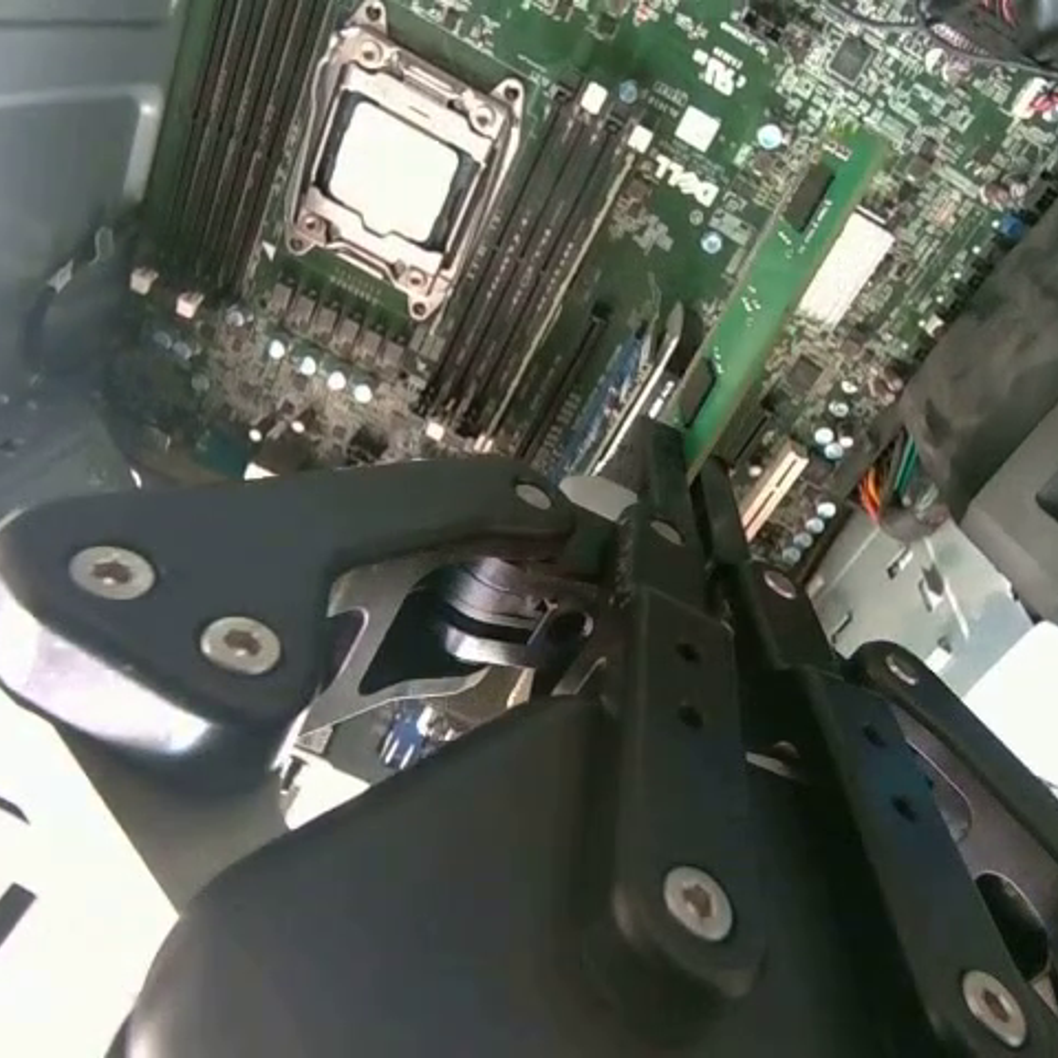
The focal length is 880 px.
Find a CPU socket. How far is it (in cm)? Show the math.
Location: (411, 148)
Edges: (341, 259), (442, 70)
Span in the image = sqrt((442 - 341)^2 + (259 - 70)^2) = 214 px
Physical span ≈ 8.4 cm
Depth = focal length * physical span / span in the image = 880 * 8.4 / 214 = 34.5 cm
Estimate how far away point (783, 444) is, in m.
0.381
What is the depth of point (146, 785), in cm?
7.1
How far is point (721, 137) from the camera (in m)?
0.325
